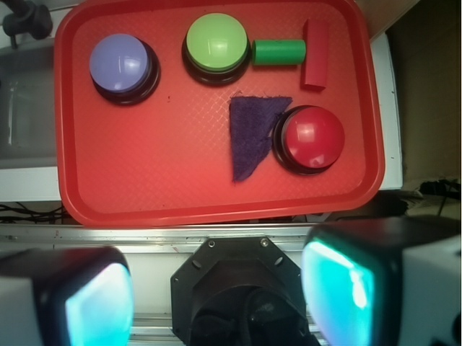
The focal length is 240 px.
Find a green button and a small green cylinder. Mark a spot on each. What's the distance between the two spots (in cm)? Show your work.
Green button: pixel (216, 43), depth ≈ 27.6 cm
Small green cylinder: pixel (279, 52), depth ≈ 28.6 cm
Gap in the image plane ≈ 7.7 cm
Depth gap = 28.6 - 27.6 = 1.0 cm
Distance = √(gap in the image plane² + depth gap²) = √(7.7² + 1.0²) = 7.8 cm
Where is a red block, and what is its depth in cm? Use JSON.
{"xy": [315, 43], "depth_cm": 29.6}
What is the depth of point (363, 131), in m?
0.31
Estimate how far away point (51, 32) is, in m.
0.32
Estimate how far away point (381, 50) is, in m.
0.32
